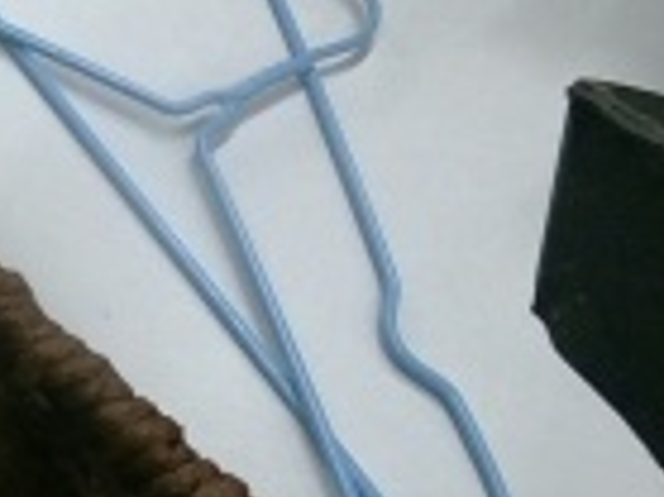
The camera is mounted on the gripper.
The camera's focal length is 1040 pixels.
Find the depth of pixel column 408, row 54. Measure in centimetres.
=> 36.5 centimetres
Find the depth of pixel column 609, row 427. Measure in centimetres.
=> 30.8 centimetres
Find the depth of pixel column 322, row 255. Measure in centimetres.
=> 30.3 centimetres
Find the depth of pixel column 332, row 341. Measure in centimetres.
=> 28.9 centimetres
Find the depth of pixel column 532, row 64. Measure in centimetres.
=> 38.5 centimetres
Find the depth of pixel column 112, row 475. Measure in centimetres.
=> 12.8 centimetres
